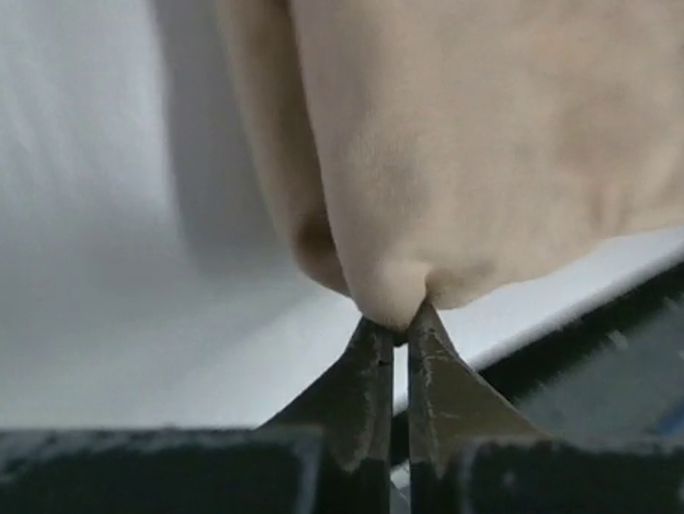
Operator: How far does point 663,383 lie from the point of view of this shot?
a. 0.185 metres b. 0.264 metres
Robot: b
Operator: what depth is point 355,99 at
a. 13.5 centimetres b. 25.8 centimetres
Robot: a
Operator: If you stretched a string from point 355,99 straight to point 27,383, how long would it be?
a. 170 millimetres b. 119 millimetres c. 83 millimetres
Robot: c
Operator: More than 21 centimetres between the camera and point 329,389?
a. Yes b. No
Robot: b
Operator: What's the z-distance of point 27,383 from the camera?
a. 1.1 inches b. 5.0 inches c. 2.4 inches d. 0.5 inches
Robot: b
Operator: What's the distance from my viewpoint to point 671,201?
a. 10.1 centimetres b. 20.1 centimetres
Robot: b
